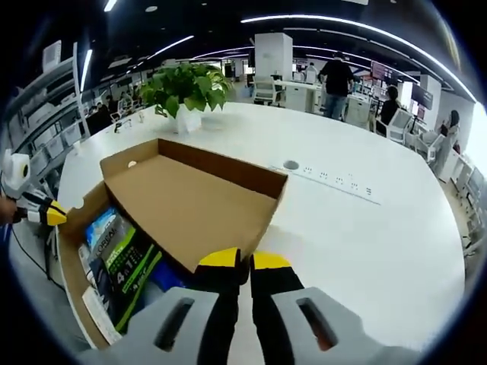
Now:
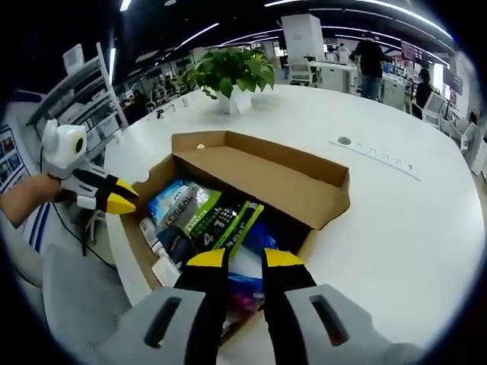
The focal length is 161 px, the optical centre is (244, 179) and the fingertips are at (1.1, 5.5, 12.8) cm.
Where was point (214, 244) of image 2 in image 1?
[124, 284]
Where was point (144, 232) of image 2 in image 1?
[82, 259]
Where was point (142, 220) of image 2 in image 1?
[80, 246]
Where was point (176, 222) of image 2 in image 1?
[103, 254]
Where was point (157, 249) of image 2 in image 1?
[90, 278]
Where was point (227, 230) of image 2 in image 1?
[134, 271]
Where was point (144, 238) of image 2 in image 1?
[81, 265]
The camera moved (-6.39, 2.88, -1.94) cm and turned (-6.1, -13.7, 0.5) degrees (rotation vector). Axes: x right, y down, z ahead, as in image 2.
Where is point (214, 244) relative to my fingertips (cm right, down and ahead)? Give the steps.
Match in image 1: (124, 284)
Lens distortion: too large to triangulate
Depth by eye ≈ 16.5 cm
Right of the camera ≈ -3.2 cm
Down from the camera ≈ 7.1 cm
From the fingertips = (right, down, depth) - fingertips = (-3.2, 7.1, 16.5) - (1.1, 5.5, 12.8) = (-4.3, 1.6, 3.7) cm
If I closed now, would that point be between the fingertips? no
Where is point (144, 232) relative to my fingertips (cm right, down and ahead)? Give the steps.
Match in image 1: (82, 259)
Lens distortion: too large to triangulate
Depth by eye ≈ 24.0 cm
Right of the camera ≈ -18.0 cm
Down from the camera ≈ 9.6 cm
From the fingertips = (right, down, depth) - fingertips = (-18.0, 9.6, 24.0) - (1.1, 5.5, 12.8) = (-19.1, 4.1, 11.2) cm
If I closed now, would that point be between the fingertips? no
